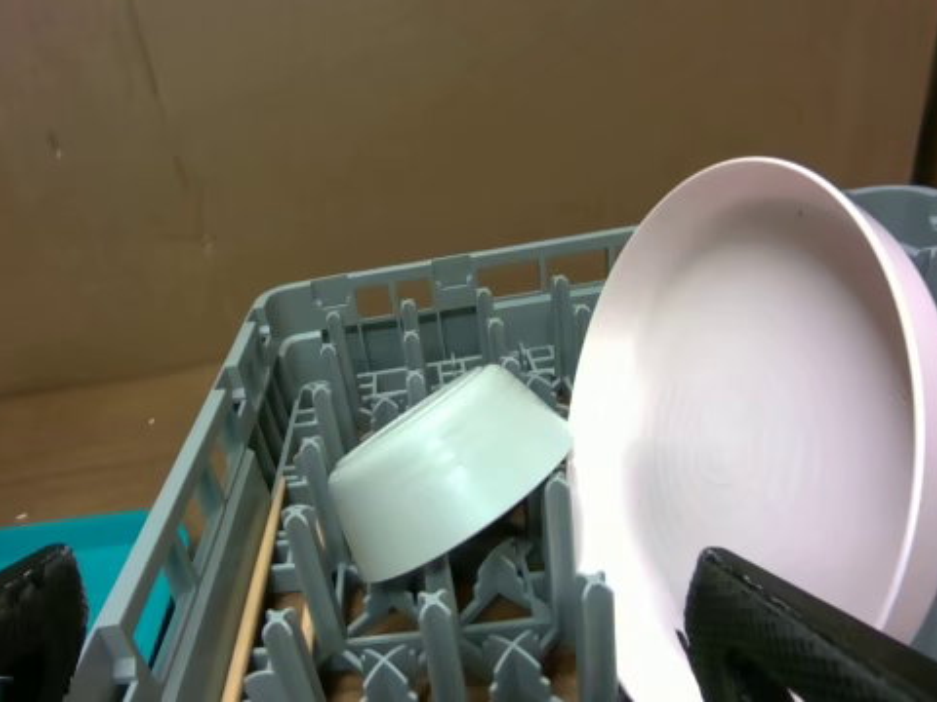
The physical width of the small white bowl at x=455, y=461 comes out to 5.3 centimeters.
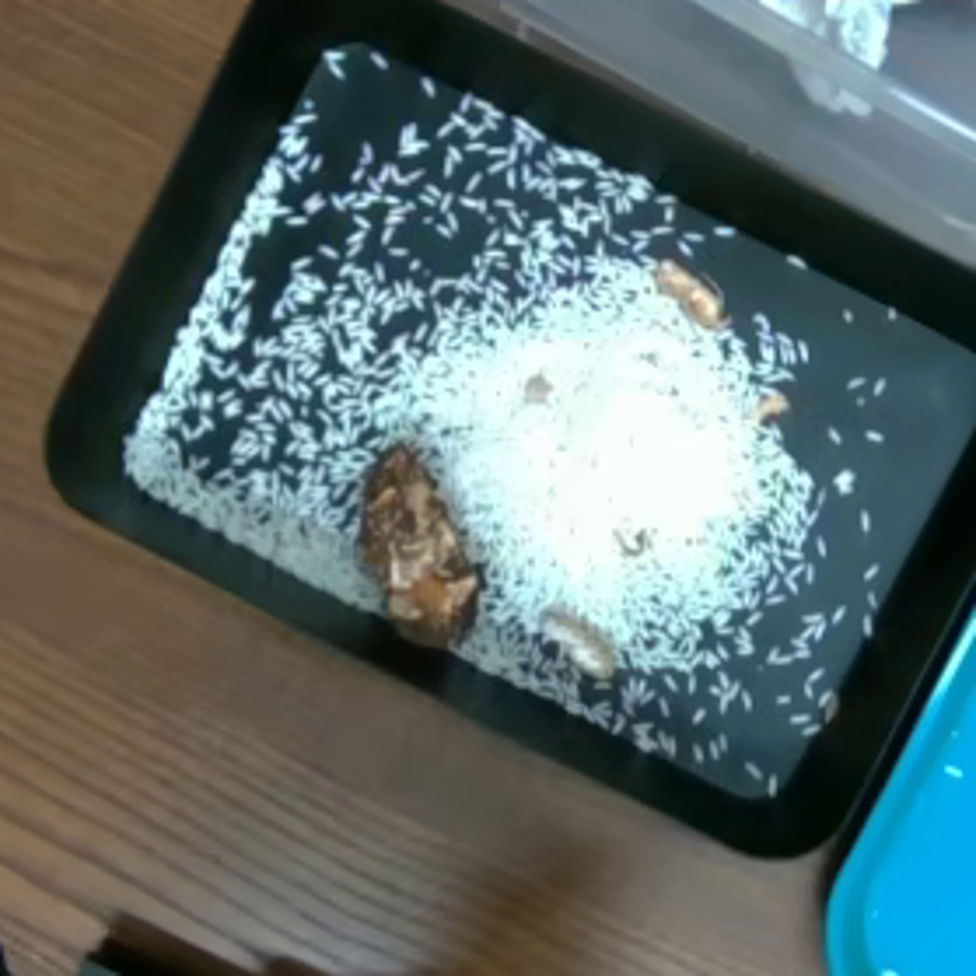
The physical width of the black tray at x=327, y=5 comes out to 19.7 centimeters.
